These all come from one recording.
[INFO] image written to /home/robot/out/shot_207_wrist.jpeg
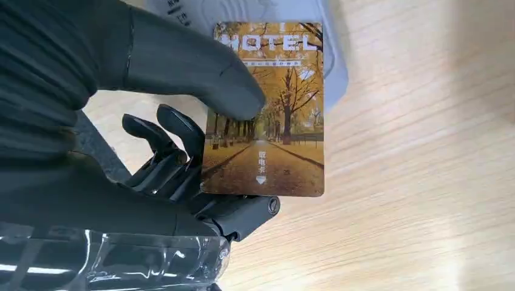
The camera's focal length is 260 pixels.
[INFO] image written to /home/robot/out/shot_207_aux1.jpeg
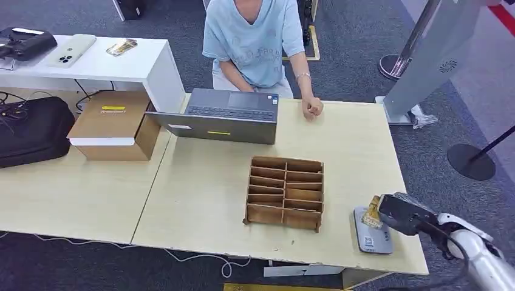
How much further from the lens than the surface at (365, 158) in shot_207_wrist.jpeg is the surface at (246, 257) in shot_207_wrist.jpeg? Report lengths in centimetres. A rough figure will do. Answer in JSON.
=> {"estimate_cm": 5}
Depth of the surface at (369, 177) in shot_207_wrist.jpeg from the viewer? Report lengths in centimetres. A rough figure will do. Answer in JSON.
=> {"estimate_cm": 22}
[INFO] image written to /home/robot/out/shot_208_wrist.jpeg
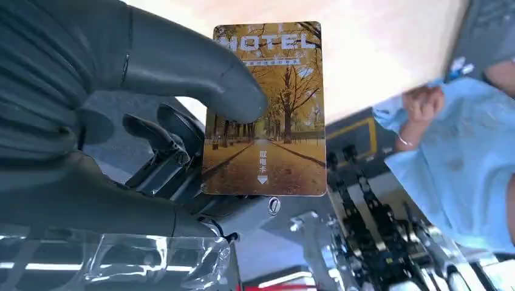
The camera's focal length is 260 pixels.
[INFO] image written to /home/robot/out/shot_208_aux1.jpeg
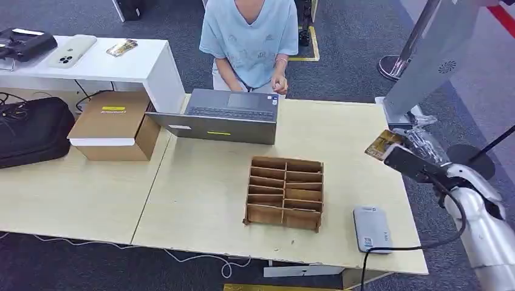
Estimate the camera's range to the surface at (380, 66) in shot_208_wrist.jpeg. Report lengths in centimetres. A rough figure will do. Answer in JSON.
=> {"estimate_cm": 43}
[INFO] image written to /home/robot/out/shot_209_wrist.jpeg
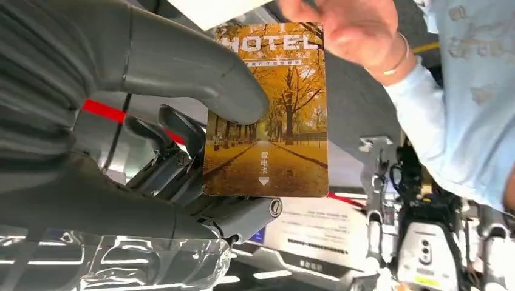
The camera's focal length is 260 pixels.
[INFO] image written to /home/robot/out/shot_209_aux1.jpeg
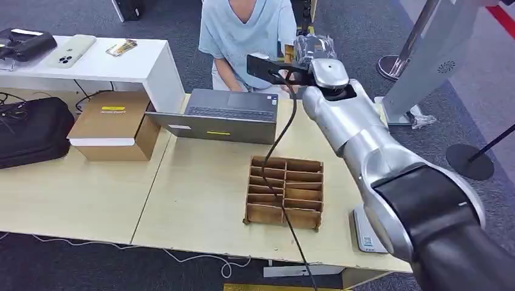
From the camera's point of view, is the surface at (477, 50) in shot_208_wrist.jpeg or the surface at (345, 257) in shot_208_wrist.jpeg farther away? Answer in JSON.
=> {"estimate": "surface at (345, 257) in shot_208_wrist.jpeg"}
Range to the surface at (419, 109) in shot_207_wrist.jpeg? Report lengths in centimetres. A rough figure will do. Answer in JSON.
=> {"estimate_cm": 19}
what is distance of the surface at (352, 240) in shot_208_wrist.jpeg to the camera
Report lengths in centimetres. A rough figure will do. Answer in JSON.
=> {"estimate_cm": 198}
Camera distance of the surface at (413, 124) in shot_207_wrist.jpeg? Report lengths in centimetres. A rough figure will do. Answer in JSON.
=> {"estimate_cm": 19}
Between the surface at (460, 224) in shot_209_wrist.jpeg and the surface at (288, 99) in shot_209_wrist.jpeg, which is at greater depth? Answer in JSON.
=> {"estimate": "surface at (460, 224) in shot_209_wrist.jpeg"}
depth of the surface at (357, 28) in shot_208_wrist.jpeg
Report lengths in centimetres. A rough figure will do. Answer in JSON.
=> {"estimate_cm": 36}
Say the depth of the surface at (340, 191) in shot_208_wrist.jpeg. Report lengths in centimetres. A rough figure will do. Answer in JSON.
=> {"estimate_cm": 226}
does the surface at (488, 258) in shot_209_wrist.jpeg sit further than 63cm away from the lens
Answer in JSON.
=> {"estimate": true}
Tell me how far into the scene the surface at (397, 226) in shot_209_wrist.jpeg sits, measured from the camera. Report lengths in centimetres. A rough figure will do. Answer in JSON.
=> {"estimate_cm": 172}
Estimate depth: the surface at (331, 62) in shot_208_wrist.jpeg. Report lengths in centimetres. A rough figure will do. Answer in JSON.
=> {"estimate_cm": 40}
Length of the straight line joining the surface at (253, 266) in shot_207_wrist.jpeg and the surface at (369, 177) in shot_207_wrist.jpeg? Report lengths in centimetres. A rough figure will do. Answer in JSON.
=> {"estimate_cm": 14}
